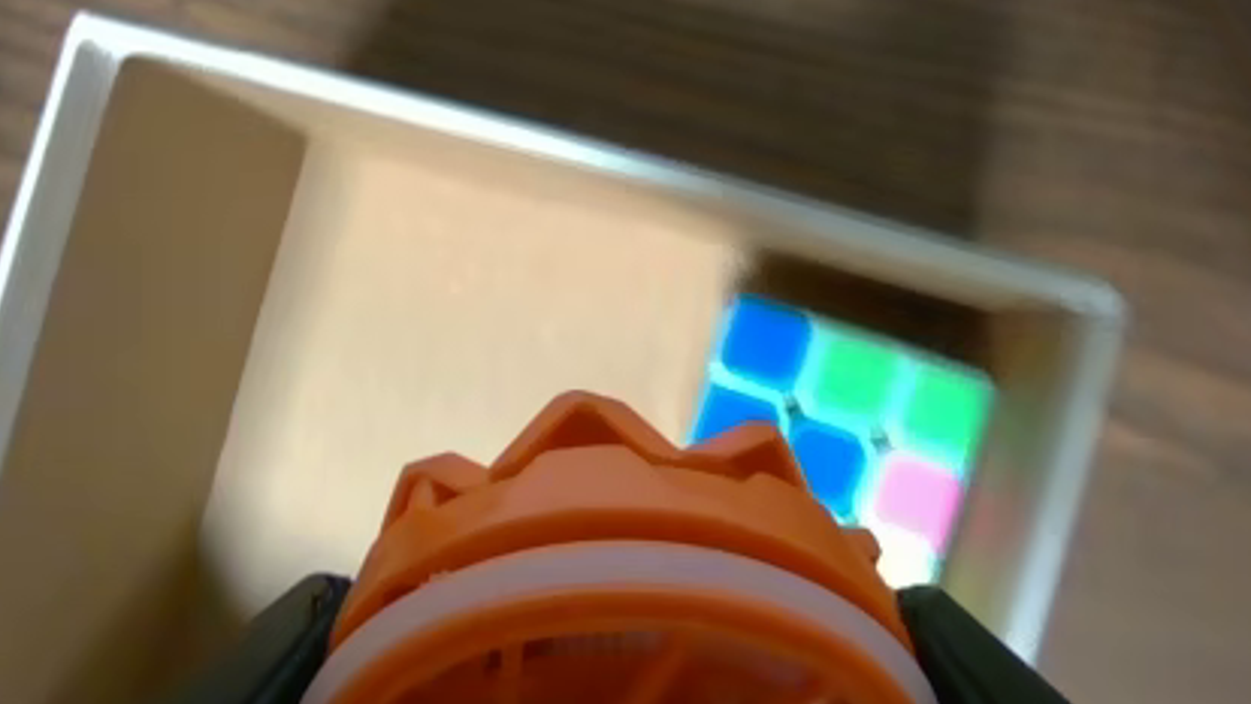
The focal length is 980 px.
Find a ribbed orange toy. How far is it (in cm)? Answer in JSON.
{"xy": [620, 678], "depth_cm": 7.3}
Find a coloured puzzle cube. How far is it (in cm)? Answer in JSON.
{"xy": [877, 409], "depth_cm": 19.7}
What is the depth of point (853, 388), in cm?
19.7
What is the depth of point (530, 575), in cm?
7.1
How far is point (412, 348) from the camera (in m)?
0.266
